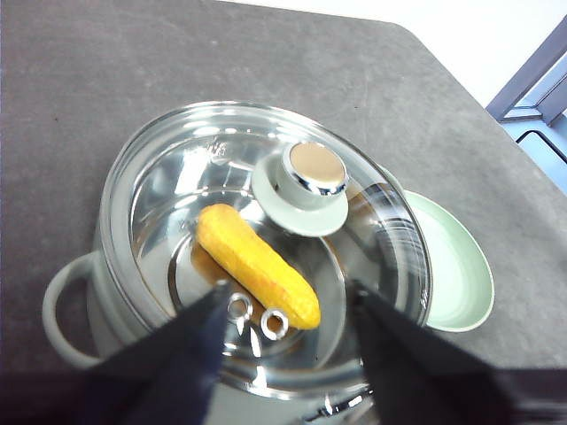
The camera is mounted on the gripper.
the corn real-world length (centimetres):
13
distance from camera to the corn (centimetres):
33
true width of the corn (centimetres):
4
